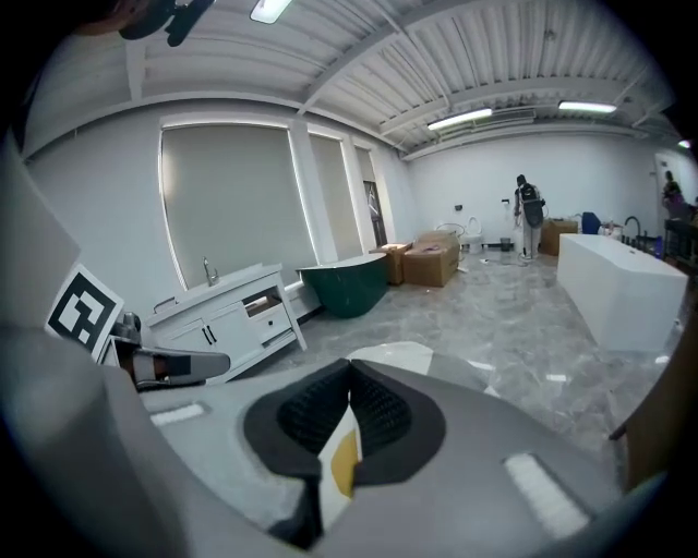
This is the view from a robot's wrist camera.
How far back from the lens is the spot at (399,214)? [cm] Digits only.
323.1
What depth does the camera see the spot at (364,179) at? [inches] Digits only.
108.5
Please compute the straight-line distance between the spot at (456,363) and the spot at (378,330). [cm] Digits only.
84.7
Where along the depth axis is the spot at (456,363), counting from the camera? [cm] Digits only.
60.4
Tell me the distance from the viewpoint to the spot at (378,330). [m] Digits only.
1.420
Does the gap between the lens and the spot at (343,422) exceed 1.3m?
No.
